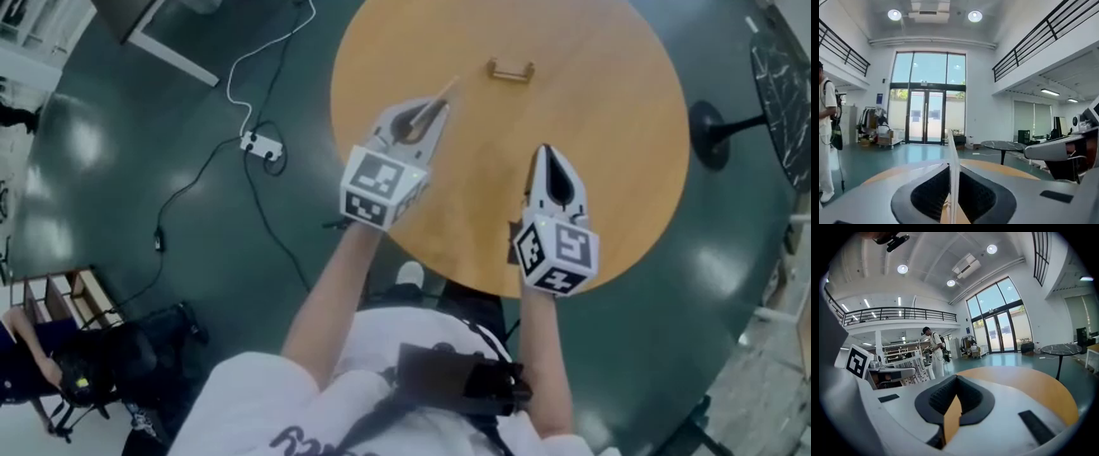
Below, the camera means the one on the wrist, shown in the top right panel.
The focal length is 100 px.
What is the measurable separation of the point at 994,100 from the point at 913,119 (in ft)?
11.16

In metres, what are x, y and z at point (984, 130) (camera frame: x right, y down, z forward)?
(1.005, 0.707, 3.929)

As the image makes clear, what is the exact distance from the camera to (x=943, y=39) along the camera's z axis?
361.7 cm

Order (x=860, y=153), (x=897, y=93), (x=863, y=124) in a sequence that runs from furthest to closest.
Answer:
(x=897, y=93)
(x=863, y=124)
(x=860, y=153)

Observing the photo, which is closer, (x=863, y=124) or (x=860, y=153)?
(x=860, y=153)

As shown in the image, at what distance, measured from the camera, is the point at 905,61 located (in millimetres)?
3782

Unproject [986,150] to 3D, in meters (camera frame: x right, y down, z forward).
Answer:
(0.965, 1.334, 3.346)

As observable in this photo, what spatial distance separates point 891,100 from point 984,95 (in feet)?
12.53

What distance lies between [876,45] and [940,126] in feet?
15.56

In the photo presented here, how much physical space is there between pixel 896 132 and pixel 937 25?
4.80m

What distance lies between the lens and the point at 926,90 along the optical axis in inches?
154.35

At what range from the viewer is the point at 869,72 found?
10.461ft

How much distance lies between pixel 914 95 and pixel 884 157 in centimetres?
255.8

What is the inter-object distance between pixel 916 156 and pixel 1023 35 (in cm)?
476.3

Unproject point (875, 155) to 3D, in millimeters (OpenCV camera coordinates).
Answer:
(-2214, 1163, 2050)

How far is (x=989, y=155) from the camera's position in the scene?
2.91 meters

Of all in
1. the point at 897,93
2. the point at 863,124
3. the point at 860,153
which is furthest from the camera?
the point at 897,93

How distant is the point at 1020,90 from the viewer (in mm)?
3942

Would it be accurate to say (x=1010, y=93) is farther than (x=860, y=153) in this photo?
Yes

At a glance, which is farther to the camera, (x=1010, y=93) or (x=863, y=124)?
(x=1010, y=93)

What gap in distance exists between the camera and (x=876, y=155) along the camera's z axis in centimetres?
203.6

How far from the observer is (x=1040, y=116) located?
459.8 cm

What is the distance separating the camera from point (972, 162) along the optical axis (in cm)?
70.1
